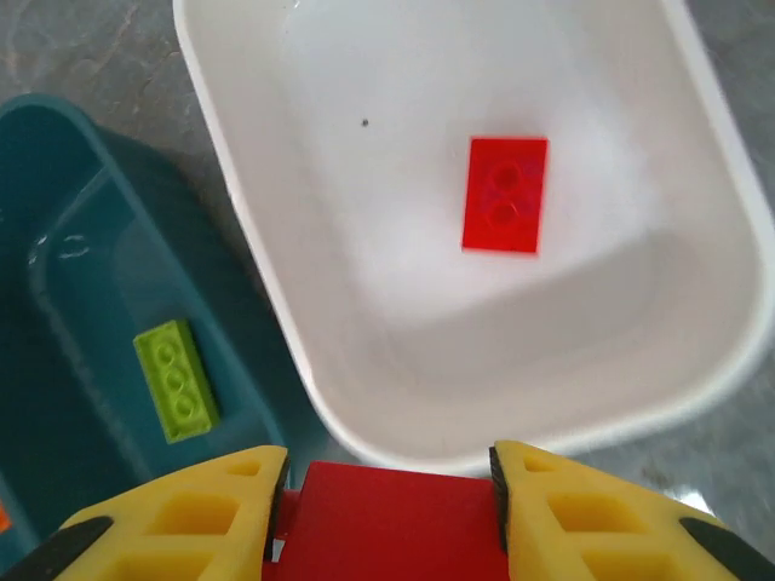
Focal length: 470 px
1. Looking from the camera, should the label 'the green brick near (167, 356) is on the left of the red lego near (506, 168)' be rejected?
no
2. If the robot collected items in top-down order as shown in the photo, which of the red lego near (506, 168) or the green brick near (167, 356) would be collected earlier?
the red lego
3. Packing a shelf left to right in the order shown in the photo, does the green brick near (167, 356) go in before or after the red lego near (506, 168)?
before
